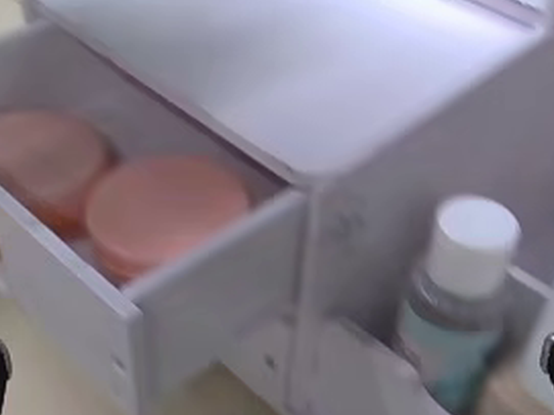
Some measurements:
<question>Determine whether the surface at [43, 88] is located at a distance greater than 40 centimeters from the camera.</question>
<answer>No</answer>
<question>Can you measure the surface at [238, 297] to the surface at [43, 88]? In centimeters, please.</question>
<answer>13.6 centimeters</answer>
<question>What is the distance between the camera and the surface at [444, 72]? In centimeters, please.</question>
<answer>27.7 centimeters</answer>
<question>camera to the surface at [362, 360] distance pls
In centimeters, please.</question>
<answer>26.4 centimeters</answer>
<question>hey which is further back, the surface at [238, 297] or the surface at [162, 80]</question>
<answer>The surface at [162, 80]</answer>
